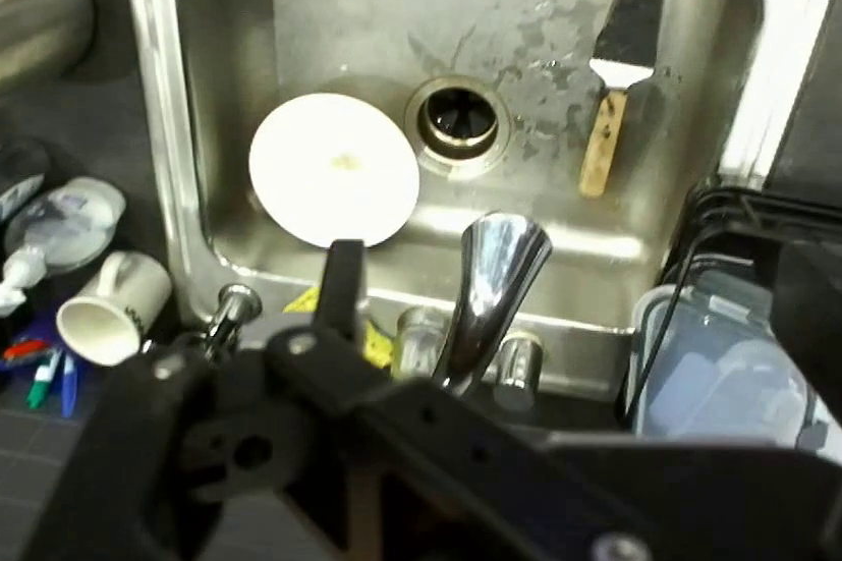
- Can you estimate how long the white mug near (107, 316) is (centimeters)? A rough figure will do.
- Roughly 11cm.
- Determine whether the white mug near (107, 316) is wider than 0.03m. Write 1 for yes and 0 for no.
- 1
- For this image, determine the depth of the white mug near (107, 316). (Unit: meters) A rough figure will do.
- Close to 0.72m.
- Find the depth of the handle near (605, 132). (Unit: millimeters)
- Estimated at 748mm.
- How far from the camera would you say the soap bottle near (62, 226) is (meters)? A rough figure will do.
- I'd estimate 0.68m.
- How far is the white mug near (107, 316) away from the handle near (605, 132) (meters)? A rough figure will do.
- About 0.52m apart.
